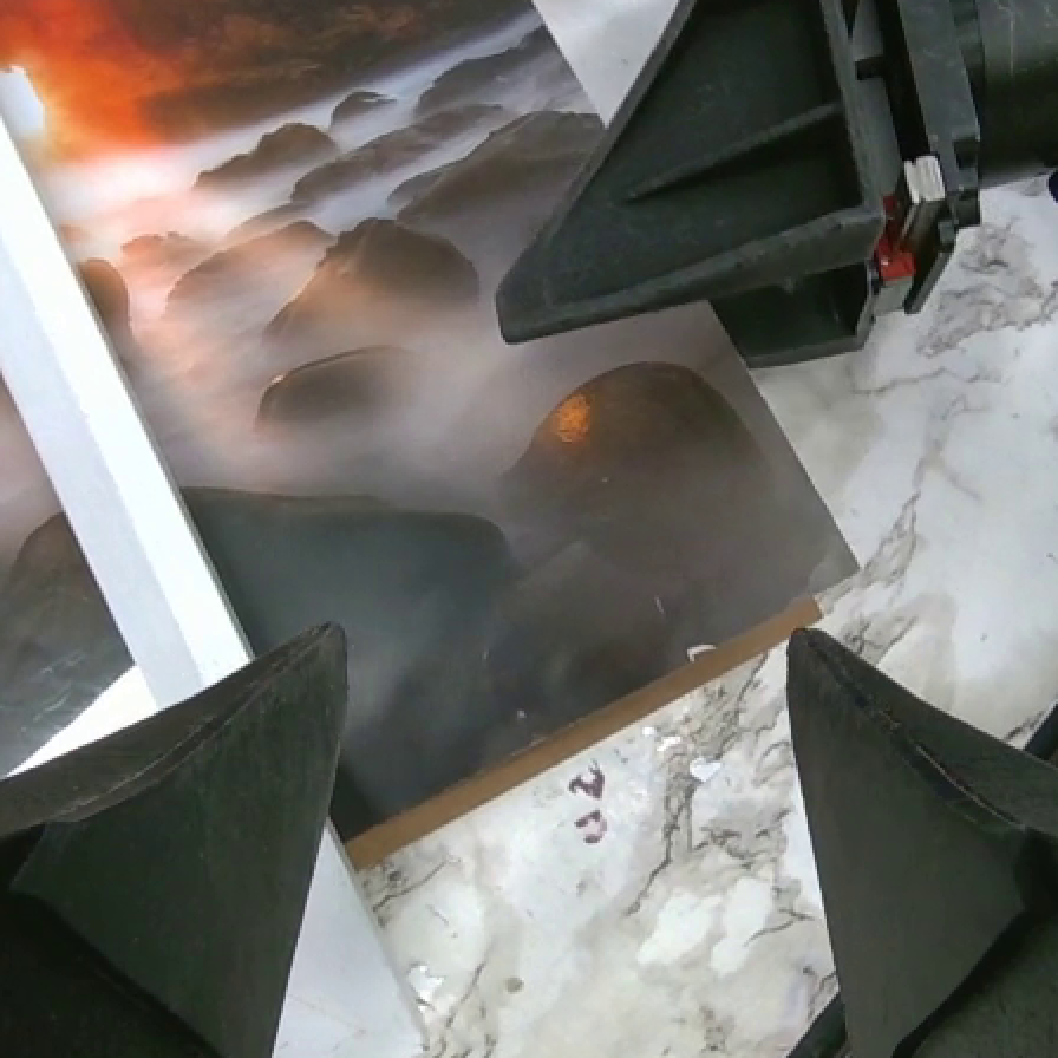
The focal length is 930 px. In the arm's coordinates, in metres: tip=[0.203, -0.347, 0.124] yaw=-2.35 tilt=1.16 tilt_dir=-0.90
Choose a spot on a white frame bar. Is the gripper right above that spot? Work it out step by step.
White frame bar: at (350, 1028)
Spot straight below the gripper: (472, 704)
Offset right in the picture: about -0.027 m
Offset up in the picture: about -0.073 m
Picture right, in the arm's axes = (cos(yaw), sin(yaw)) = (cos(-2.35), sin(-2.35)) = (-0.703, -0.711)
Picture up, in the arm's axes = (-sin(yaw), cos(yaw)) = (0.711, -0.703)
Move = offset right * picture right + offset up * picture up = -0.027 * (-0.703, -0.711) + (-0.073) * (0.711, -0.703) = (-0.033, 0.071) m
New position = tip + move = (0.203, -0.347) + (-0.033, 0.071) = (0.170, -0.276) m
Length of the move = sqrt((-0.033)^2 + 0.071^2) = 0.078 m
Lined up (within 0.02 m)? 0.078 >= 0.02, so no
